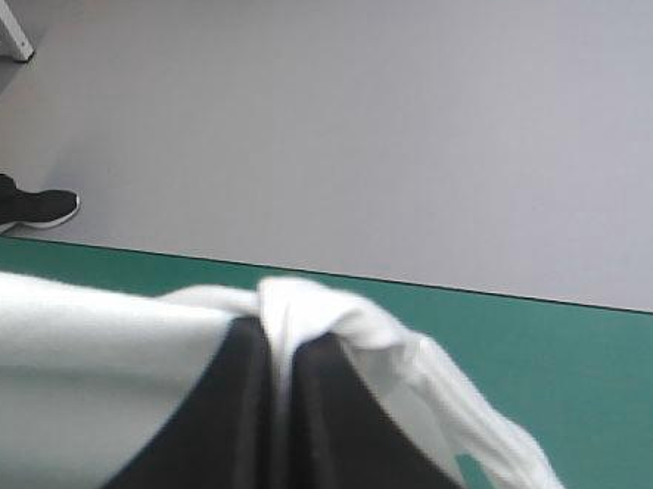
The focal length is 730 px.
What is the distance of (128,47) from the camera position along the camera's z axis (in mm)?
2234

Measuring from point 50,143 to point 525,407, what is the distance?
179.2 centimetres

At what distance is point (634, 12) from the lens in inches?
75.36

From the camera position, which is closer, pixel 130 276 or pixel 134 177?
pixel 130 276

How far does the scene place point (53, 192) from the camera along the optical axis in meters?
1.791

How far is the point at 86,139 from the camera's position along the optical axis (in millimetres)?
1989

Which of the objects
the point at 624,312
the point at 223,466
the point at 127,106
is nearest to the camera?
the point at 223,466

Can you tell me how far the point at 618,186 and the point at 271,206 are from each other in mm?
746

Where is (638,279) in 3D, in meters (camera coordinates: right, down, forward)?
(0.580, 0.061, 1.431)

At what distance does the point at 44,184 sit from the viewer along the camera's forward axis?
74.47 inches

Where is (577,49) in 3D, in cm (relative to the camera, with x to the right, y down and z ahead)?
(63.0, -49.5, 186.4)

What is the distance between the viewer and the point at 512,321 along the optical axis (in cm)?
55.0

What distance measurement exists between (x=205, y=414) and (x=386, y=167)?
165.4 centimetres

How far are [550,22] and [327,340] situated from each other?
2020mm

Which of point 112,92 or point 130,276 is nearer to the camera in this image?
point 130,276

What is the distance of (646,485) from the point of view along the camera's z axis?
468mm

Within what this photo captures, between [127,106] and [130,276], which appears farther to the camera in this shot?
[127,106]

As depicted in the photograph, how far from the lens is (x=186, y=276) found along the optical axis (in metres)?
0.629

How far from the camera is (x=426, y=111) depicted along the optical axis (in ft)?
5.964

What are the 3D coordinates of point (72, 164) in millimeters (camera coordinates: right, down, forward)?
(-689, -217, 1930)

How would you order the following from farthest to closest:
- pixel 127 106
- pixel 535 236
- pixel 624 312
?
1. pixel 127 106
2. pixel 535 236
3. pixel 624 312

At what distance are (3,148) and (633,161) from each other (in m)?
1.634

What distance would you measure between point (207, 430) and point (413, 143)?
1.707 metres
